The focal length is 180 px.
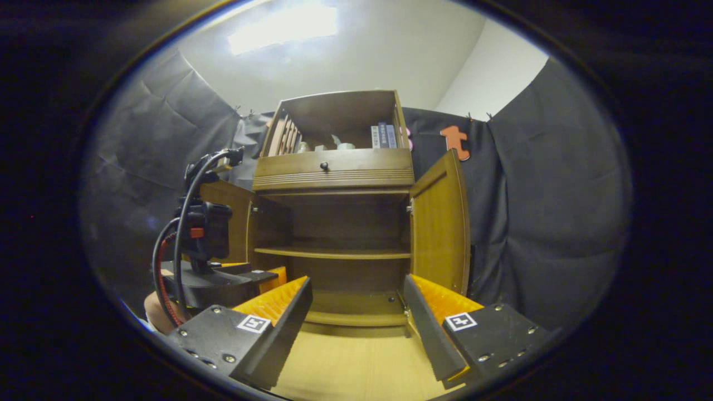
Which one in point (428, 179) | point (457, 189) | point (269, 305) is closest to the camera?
point (269, 305)

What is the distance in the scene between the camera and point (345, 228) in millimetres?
749

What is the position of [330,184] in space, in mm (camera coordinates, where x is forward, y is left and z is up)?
(473, 72, 61)

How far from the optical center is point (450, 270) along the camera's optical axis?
225mm

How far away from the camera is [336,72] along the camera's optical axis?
129.6cm

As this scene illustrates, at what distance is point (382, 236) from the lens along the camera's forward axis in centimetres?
73.8

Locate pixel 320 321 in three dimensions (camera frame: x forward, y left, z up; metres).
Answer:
(0.460, 0.121, -0.435)

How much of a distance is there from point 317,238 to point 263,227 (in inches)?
10.38

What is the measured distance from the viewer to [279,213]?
0.644 metres

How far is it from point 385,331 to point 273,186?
614 mm

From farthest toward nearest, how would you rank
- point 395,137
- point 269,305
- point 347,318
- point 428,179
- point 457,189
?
1. point 395,137
2. point 347,318
3. point 428,179
4. point 457,189
5. point 269,305

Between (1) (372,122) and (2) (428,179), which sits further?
(1) (372,122)

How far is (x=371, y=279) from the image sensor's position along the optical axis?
71.0 cm

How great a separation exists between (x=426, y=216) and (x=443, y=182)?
0.107 meters

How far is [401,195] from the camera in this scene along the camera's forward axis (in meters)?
0.500

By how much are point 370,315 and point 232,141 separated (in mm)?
1071

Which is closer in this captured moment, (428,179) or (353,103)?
(428,179)

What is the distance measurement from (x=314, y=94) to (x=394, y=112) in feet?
1.118

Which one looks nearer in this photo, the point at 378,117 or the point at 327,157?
the point at 327,157

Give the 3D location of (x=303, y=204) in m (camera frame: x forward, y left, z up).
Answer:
(0.675, 0.212, 0.000)

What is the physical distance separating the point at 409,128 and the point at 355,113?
31.1 cm

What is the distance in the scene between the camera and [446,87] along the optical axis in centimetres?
139.4

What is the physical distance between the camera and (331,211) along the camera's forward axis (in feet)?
2.492
